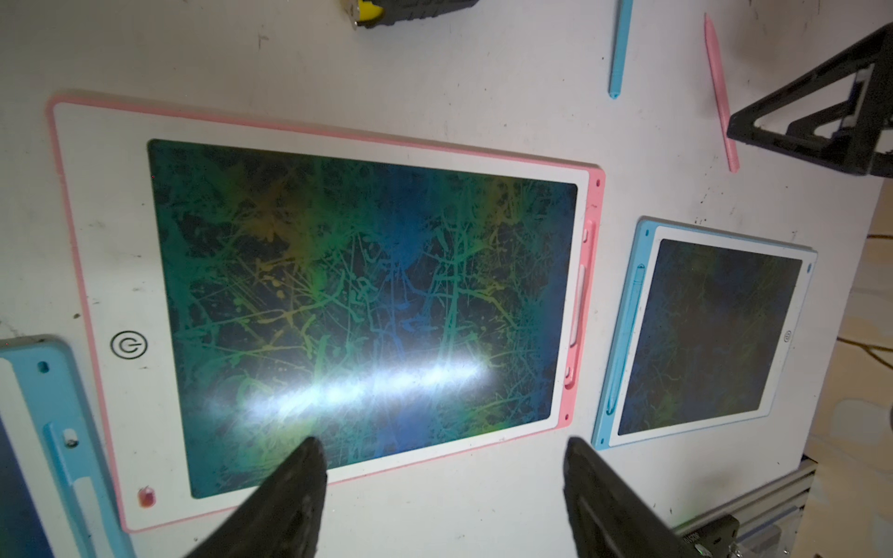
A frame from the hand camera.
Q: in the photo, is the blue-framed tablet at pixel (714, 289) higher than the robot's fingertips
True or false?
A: True.
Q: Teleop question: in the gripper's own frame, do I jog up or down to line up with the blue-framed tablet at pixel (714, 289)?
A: Down.
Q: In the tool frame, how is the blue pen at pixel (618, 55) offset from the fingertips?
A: 11.7 centimeters to the right / 11.8 centimeters up / 18.8 centimeters forward.
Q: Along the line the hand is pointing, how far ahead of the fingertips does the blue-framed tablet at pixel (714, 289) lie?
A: 19.5 centimeters.
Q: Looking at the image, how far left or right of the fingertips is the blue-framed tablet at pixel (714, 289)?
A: 25.5 centimeters to the right.
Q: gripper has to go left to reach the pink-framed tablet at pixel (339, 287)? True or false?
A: True.
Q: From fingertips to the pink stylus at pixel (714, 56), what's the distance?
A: 33.5 centimeters.
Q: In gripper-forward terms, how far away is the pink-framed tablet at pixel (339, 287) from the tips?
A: 8.9 centimeters.
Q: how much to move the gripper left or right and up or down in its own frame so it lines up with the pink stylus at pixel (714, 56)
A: 21.2 centimeters to the right / 12.2 centimeters up.
